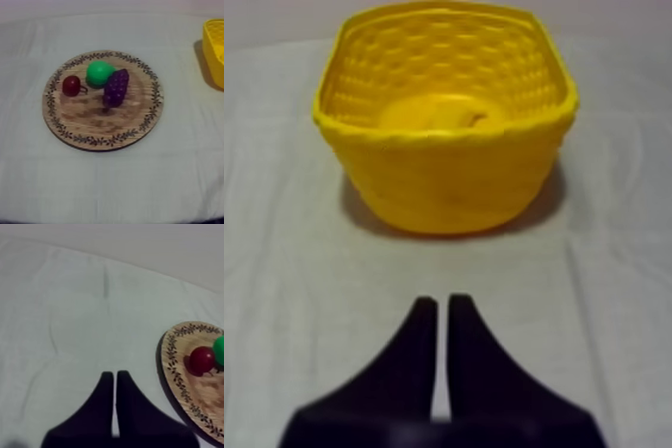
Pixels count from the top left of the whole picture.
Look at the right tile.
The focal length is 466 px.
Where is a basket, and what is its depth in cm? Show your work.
Position in the image: (452, 179)
Edges: (312, 117), (574, 117)
Size in the image = 574 − 312 = 262 px
Physical size ≈ 16.6 cm
Distance from the camera = focal length × physical size ÷ size in the image = 466 × 16.6 ÷ 262 = 29.5 cm
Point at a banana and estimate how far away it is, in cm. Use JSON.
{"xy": [433, 114], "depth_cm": 45.1}
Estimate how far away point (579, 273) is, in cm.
32.3
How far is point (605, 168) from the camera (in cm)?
39.9
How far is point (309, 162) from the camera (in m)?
0.403
